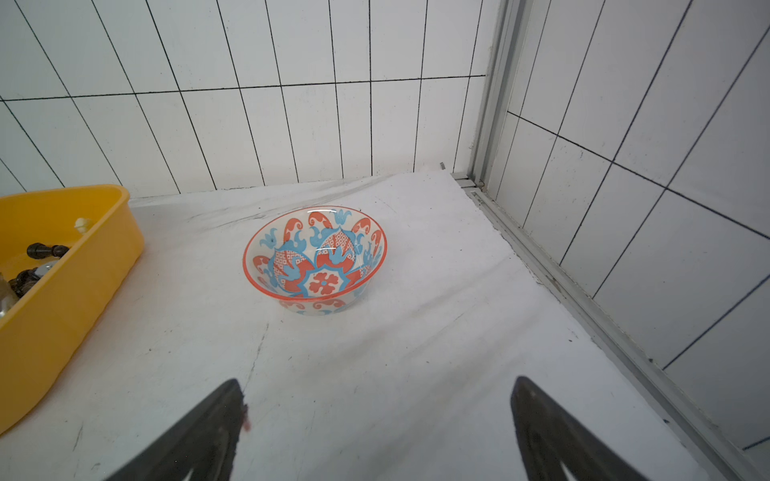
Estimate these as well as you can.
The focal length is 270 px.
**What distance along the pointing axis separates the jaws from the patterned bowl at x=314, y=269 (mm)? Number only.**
172

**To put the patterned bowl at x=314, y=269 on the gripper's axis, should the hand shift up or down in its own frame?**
down

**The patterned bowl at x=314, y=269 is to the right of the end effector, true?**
No

